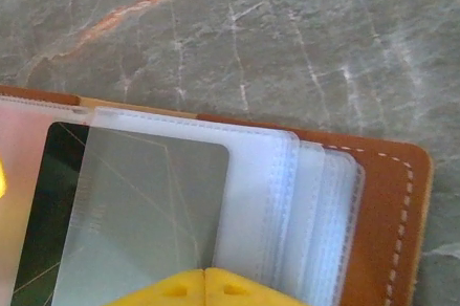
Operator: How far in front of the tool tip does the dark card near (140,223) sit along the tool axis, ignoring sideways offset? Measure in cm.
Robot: I'd say 1.4 centimetres.
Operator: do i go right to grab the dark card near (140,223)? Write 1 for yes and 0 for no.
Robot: 0
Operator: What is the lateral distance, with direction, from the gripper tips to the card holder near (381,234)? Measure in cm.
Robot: My estimate is 3.5 centimetres to the right.
